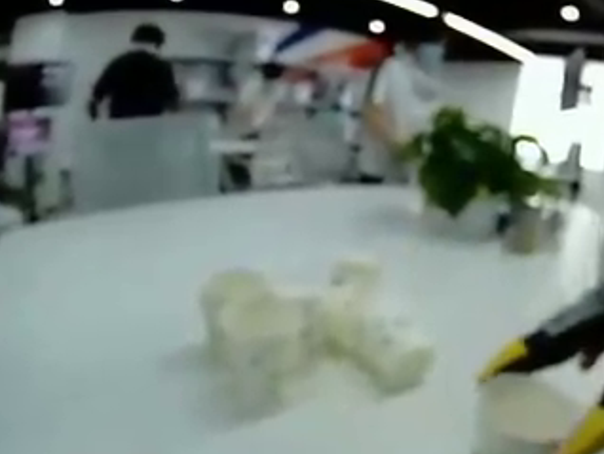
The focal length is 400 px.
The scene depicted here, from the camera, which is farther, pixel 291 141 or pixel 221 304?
pixel 291 141

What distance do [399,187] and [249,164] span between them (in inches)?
62.29

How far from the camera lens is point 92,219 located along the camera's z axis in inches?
39.07

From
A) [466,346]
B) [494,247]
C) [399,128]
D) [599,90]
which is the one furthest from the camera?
[599,90]

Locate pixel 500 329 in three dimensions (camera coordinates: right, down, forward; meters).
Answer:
(0.261, 0.132, 0.477)

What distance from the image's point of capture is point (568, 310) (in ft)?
0.85

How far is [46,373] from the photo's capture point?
362 millimetres

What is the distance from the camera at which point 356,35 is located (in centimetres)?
573.5

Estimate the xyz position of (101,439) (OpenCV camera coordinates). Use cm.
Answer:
(-18.1, 16.6, 28.1)

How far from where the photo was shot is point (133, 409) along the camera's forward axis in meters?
0.32

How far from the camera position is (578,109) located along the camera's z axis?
1.77 m

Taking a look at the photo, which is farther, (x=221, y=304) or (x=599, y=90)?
(x=599, y=90)

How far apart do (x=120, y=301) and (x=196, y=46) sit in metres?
5.09

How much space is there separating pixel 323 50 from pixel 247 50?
1146 millimetres

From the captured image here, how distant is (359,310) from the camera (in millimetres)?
397

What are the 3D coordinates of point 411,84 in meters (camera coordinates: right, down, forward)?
(0.428, -0.612, 1.595)

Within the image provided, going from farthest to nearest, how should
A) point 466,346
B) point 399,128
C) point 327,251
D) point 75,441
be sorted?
point 399,128 → point 327,251 → point 466,346 → point 75,441

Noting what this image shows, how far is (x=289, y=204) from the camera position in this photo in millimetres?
1157

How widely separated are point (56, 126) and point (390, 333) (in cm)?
494.7

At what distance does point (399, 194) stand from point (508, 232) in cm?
58.2

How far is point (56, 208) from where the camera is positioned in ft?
13.26

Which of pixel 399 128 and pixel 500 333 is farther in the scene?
pixel 399 128

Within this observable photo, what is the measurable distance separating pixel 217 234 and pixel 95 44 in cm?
471.9
